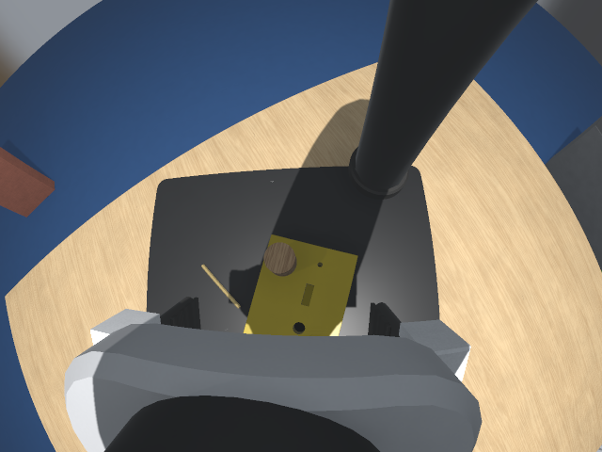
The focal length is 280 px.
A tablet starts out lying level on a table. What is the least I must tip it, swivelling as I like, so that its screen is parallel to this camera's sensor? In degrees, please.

17

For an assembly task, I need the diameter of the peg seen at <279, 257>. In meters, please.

0.036

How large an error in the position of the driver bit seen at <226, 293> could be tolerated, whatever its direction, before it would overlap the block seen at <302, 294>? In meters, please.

0.019

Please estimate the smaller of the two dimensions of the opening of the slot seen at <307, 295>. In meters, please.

0.010

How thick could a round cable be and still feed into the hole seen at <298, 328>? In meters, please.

0.015

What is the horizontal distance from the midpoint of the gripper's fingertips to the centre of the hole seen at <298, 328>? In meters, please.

0.019

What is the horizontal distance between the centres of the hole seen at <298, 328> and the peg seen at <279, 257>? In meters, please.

0.084

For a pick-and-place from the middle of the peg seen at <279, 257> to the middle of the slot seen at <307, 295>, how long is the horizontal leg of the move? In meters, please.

0.051

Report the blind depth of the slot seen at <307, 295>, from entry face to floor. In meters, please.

0.012

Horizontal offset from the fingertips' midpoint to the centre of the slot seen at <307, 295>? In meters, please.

0.023

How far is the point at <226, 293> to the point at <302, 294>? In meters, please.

0.107

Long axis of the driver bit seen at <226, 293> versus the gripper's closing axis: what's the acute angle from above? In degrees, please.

44

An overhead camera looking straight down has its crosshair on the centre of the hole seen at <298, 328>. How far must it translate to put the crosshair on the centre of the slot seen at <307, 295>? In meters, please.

0.042

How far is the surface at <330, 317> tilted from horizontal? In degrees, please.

0

